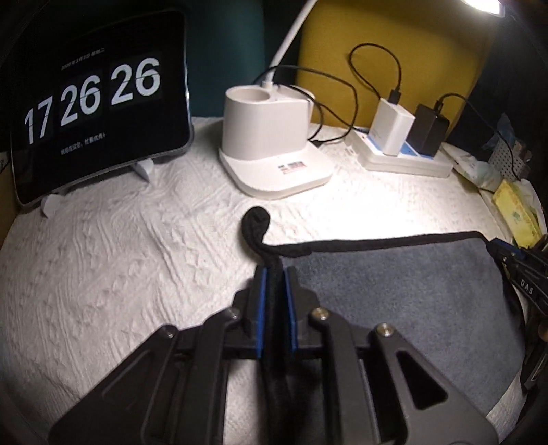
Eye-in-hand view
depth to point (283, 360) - 8.7 centimeters.
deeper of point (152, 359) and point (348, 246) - Point (348, 246).
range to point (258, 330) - 7.0 centimeters.
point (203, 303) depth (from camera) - 11.3 centimeters.
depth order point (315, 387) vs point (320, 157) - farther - Point (320, 157).
